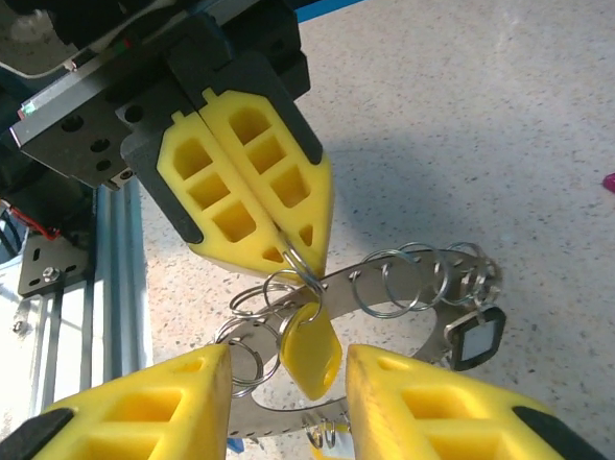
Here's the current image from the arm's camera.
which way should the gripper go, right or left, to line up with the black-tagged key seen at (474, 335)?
Right.

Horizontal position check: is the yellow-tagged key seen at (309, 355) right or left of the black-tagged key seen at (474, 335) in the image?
Left.

